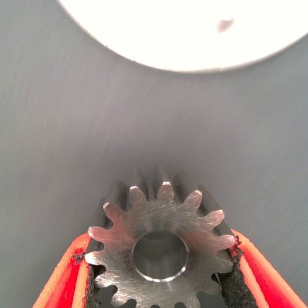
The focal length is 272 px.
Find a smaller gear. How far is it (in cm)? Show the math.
Location: (160, 251)
Endpoints: (133, 299), (194, 186)
Apparent size = √((194 - 133)² + (299 - 186)²) = 128 px
Actual size ≈ 3.6 cm
Depth = focal length × actual size / apparent size = 272 × 3.6 / 128 = 7.7 cm
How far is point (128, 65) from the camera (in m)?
0.12
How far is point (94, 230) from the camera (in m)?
0.07
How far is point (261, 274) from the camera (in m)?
0.07
